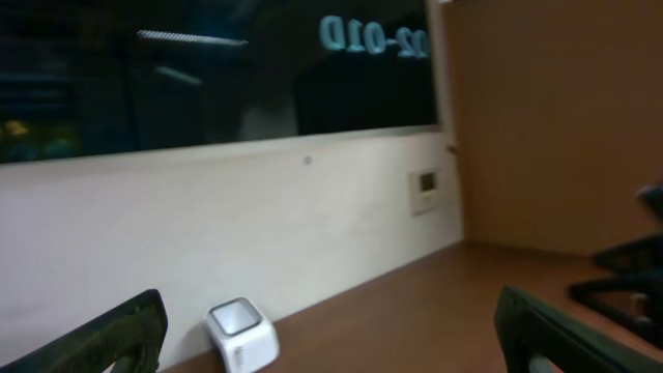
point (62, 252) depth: 51.1 cm
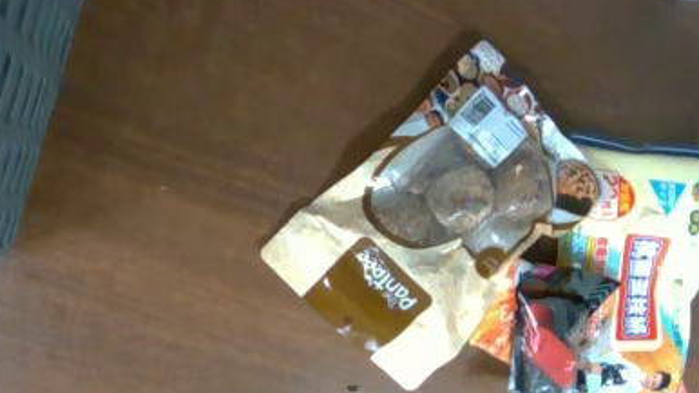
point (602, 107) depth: 48.7 cm
